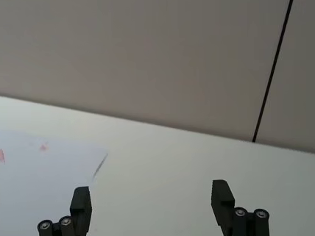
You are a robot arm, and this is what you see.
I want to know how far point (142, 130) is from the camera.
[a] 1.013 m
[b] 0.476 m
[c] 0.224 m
b
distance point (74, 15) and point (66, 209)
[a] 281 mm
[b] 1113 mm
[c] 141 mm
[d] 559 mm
a
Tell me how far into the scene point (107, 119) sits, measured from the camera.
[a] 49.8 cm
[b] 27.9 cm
a
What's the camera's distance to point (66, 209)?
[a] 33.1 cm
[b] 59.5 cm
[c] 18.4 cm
a
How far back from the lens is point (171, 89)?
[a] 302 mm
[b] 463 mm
b
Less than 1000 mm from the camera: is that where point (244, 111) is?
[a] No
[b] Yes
b
